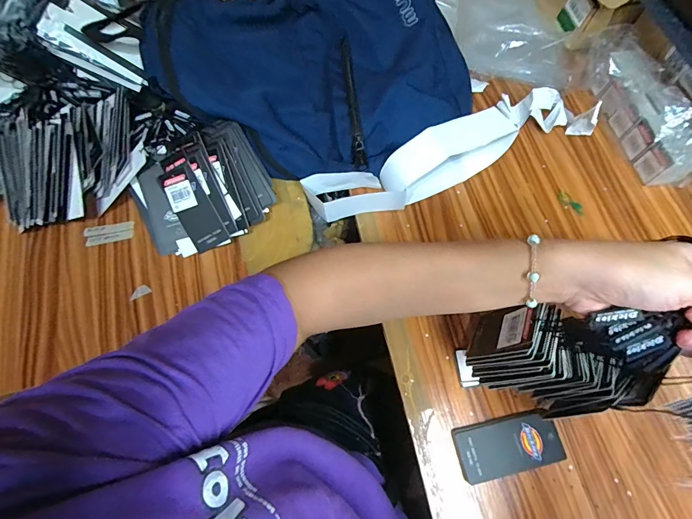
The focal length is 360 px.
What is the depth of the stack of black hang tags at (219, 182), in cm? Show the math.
Edge pixels: (140, 216), (262, 163)
Actual size: about 16.9 cm
Size in pixels = sqrt((262 - 140)^2 + (216 - 163)^2) = 133 px
Depth = focal length * actual size / size in pixels = 360 * 16.9 / 133 = 45.7 cm
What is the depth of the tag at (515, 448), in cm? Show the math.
Edge pixels: (457, 458), (557, 432)
Actual size: about 11.0 cm
Size in pixels = sqrt((557 - 457)^2 + (458 - 432)^2) = 103 px
Depth = focal length * actual size / size in pixels = 360 * 11.0 / 103 = 38.4 cm
